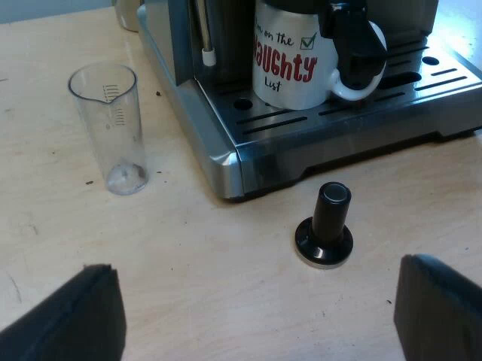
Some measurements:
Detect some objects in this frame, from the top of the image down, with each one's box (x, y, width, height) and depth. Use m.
1. silver espresso machine: [138, 0, 344, 199]; 0.443 m
2. white mug: [252, 0, 134, 110]; 0.395 m
3. black portafilter: [263, 0, 124, 89]; 0.247 m
4. clear plastic measuring cup: [69, 63, 79, 132]; 0.381 m
5. black coffee tamper: [295, 182, 58, 86]; 0.373 m

